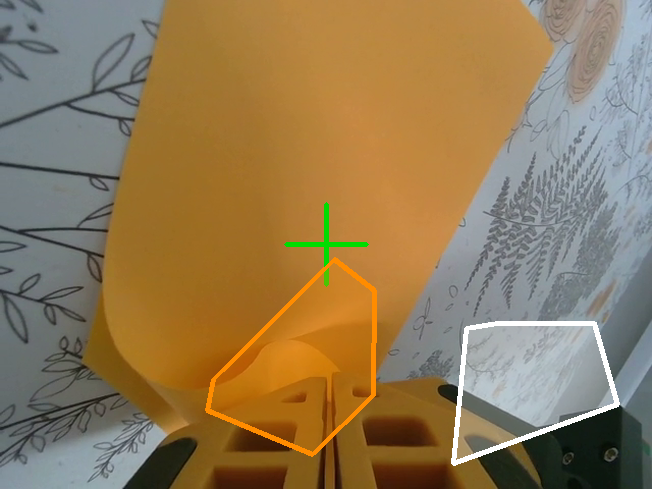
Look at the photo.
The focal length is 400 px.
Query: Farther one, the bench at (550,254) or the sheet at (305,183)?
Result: bench
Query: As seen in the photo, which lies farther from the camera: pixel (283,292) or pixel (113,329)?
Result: pixel (283,292)
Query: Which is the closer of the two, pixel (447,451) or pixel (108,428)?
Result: pixel (447,451)
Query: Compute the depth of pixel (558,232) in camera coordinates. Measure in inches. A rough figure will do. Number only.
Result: 9
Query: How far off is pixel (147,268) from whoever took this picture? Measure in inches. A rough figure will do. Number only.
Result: 3
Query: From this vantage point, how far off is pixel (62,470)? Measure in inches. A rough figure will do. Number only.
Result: 3
